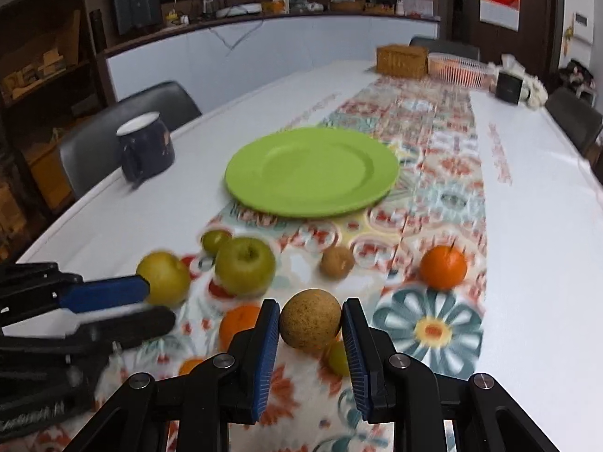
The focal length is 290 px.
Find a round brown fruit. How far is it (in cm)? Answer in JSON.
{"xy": [309, 319], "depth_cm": 10.8}
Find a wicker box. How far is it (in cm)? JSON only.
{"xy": [401, 60], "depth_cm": 77.4}
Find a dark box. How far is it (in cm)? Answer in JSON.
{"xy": [509, 86], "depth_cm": 63.3}
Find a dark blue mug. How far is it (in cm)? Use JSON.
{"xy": [146, 144], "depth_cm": 36.4}
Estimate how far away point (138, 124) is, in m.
0.39
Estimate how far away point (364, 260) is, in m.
0.25
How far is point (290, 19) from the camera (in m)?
1.45
